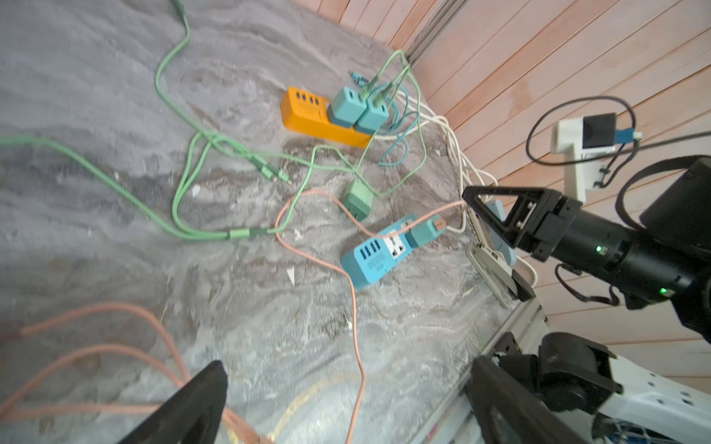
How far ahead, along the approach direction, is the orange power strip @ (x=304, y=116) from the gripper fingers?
310 millimeters

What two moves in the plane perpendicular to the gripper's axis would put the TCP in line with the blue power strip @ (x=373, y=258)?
right 32 millimeters and down 92 millimeters

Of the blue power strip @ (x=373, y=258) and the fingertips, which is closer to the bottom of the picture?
the fingertips

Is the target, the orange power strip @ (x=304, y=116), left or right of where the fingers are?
left

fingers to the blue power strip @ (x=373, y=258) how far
231 millimeters

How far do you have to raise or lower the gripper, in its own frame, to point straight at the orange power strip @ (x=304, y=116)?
up 60 millimeters

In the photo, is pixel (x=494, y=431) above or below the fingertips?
below

